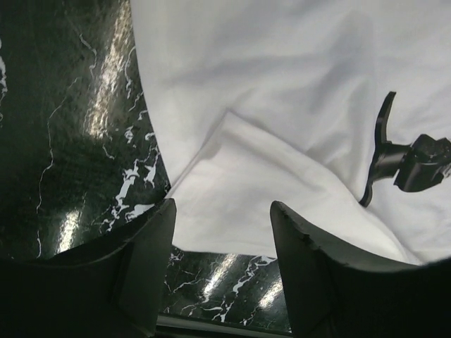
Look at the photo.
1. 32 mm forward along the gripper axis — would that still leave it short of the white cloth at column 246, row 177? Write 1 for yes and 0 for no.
1
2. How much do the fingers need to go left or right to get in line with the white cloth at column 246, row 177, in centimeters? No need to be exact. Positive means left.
-2
